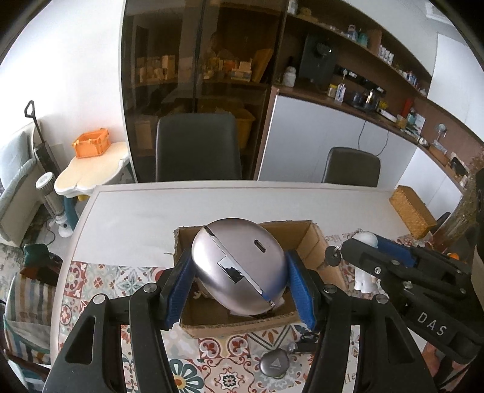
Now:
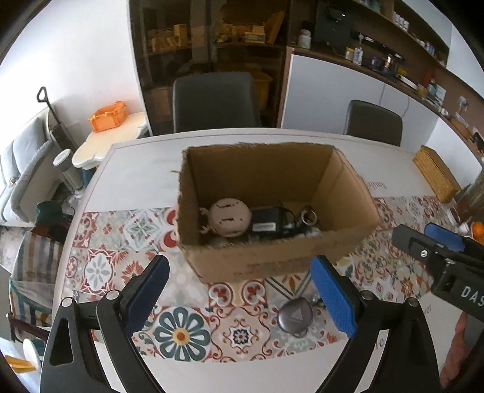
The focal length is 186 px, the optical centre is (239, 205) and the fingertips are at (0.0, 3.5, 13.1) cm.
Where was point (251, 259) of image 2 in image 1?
[236, 328]
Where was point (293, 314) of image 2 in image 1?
[272, 363]
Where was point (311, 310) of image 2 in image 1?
[288, 357]
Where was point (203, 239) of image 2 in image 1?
[195, 303]
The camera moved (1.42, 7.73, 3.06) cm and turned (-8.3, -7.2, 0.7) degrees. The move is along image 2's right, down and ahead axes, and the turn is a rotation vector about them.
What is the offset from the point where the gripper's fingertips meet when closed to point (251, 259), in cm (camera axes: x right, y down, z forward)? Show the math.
Same point in image 1: (236, 328)
Lens distortion: too large to triangulate
Depth by eye ≈ 19.3 cm
Right of the camera = (x − centre x) × depth / focal length = (251 − 239) × 19.3 / 186 = 1.2 cm
Down from the camera = (y − centre y) × depth / focal length = (259 − 205) × 19.3 / 186 = 5.6 cm
Offset = (right, down, depth) − fingertips = (1.2, 5.6, 19.3) − (0.0, 3.5, 13.1) = (1.2, 2.1, 6.2) cm
Would the fingertips close on that exact spot? no
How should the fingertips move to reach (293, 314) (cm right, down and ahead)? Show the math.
Same point in image 1: (272, 363)
Lens distortion: too large to triangulate
Depth by eye ≈ 22.7 cm
Right of the camera ≈ 7.7 cm
Down from the camera ≈ 15.6 cm
Offset = (right, down, depth) − fingertips = (7.7, 15.6, 22.7) − (0.0, 3.5, 13.1) = (7.7, 12.1, 9.6) cm
Would the fingertips close on that exact spot? no
